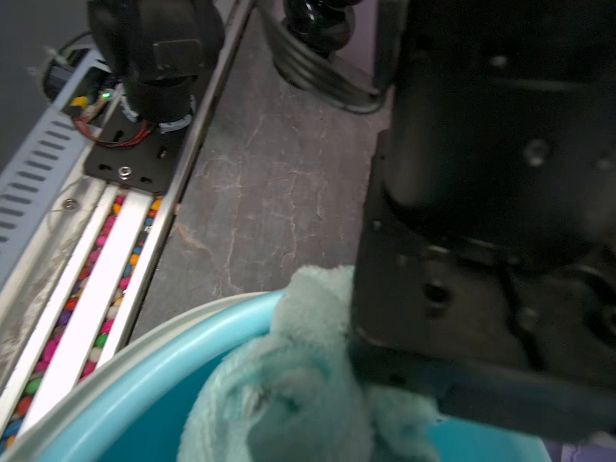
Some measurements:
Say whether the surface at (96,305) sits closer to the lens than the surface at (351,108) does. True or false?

false

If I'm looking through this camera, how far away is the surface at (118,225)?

Depth: 0.261 m.

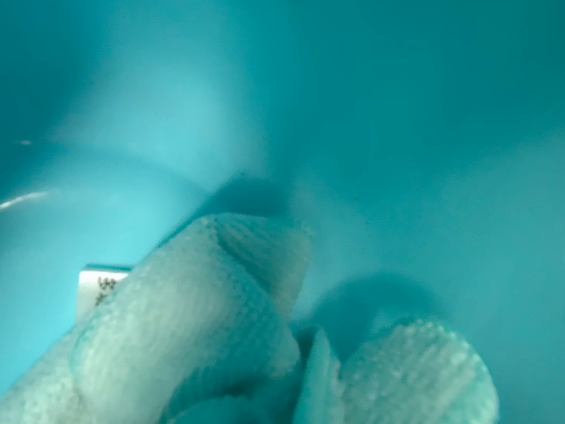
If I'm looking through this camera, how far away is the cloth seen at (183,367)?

Depth: 0.080 m.

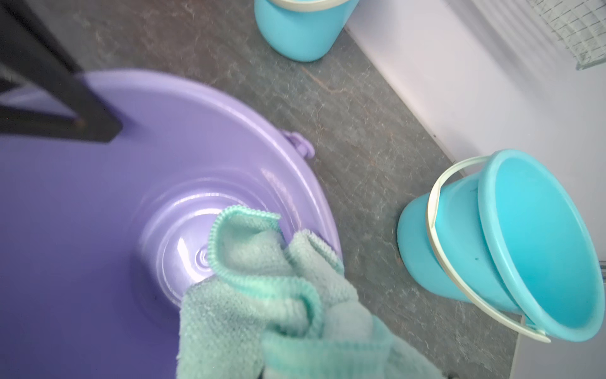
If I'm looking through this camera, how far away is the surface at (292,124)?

Depth: 0.394 m.

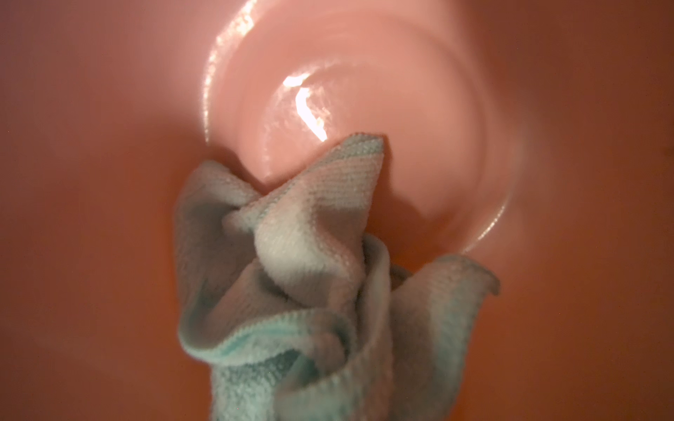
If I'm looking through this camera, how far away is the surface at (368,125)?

Depth: 0.095 m.

